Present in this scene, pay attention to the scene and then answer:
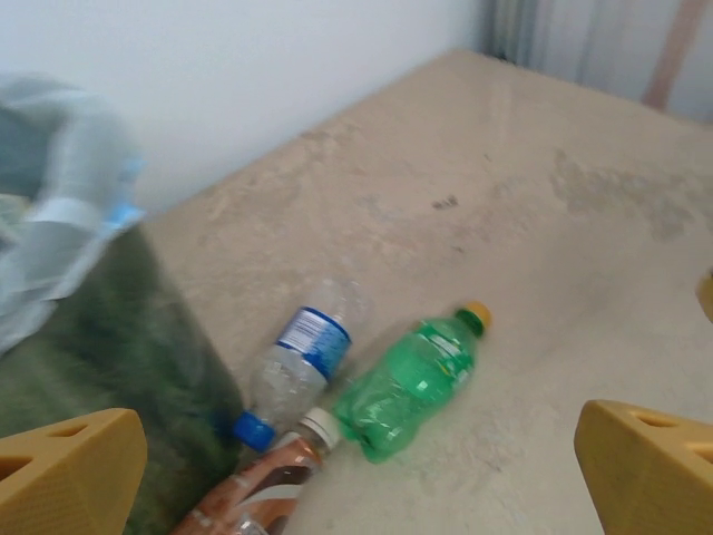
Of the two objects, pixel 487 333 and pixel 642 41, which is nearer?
pixel 487 333

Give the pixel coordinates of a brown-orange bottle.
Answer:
[257, 490]

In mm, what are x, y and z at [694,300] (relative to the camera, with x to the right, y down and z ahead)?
(305, 32, 382)

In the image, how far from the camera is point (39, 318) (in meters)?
0.148

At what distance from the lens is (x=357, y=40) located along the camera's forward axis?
64.4 cm

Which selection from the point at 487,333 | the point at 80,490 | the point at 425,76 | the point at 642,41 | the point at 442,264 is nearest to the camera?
the point at 80,490

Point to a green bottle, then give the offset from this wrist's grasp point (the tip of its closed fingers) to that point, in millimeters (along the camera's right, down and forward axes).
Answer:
(412,380), offset (43, 50, 221)

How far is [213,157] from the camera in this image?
604 mm

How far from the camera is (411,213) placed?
0.509 metres

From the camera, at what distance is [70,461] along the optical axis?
0.238 ft

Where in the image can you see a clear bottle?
(295,361)

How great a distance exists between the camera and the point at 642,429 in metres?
0.074

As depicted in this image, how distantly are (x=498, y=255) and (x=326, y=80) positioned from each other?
1.261 feet

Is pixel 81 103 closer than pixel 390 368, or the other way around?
pixel 81 103

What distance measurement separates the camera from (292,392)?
0.335 metres

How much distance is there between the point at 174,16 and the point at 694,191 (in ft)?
1.980

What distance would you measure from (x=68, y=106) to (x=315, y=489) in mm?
293

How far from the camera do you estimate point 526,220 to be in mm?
475

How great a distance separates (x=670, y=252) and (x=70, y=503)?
50.0cm

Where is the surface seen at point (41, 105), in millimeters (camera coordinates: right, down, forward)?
(-158, -81, 218)
